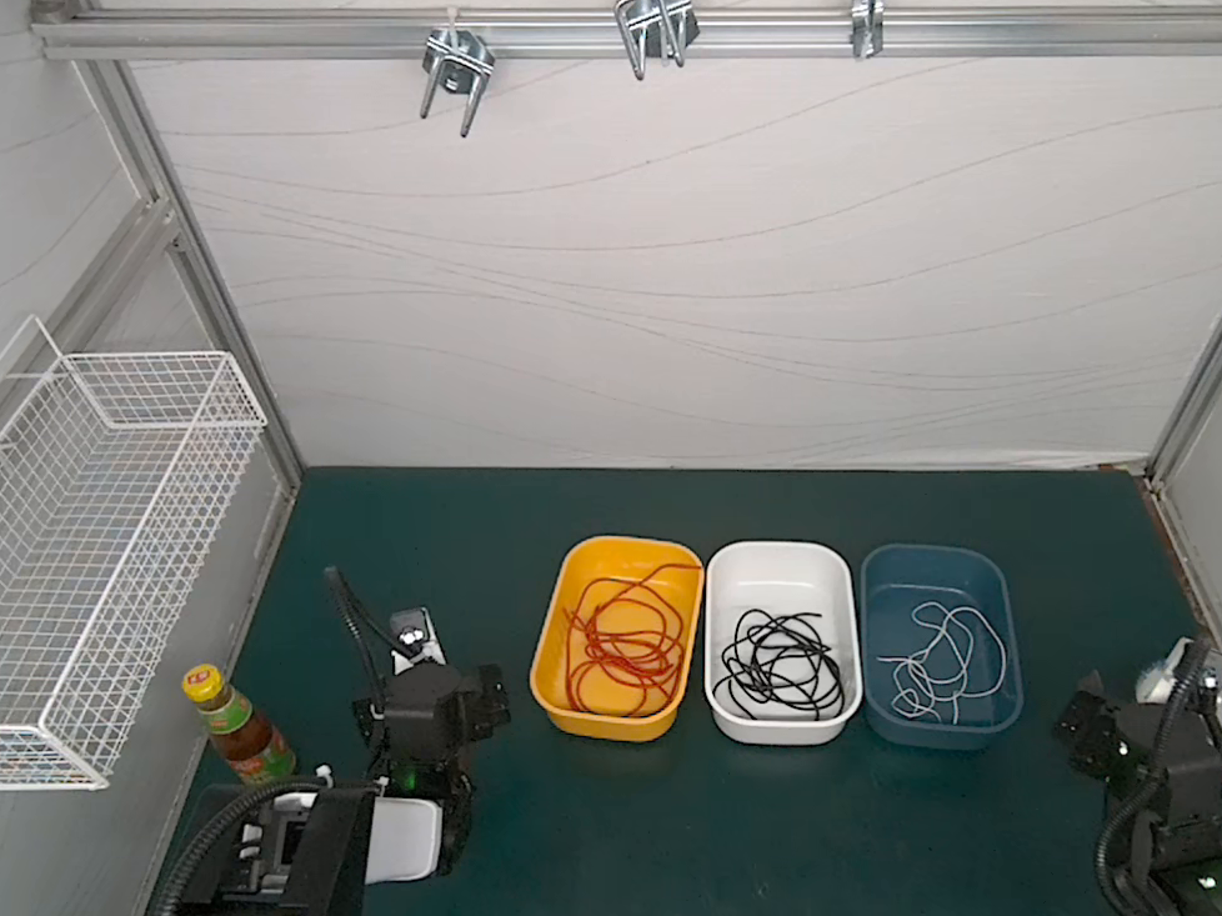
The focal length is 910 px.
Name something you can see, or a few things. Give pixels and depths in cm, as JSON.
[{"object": "black cable", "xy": [774, 659], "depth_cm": 102.4}, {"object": "red cable", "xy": [629, 645], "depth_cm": 105.6}, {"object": "white plastic tray", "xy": [784, 617], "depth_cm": 106.8}, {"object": "sauce bottle yellow cap", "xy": [245, 741], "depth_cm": 85.6}, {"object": "blue plastic tray", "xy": [942, 636], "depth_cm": 104.3}, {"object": "yellow plastic tray", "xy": [614, 641], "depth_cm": 101.6}]
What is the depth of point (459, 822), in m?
0.723
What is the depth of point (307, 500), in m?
1.232
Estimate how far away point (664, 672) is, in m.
1.014
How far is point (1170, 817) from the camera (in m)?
0.613
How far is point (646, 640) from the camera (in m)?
1.060
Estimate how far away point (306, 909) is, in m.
0.466
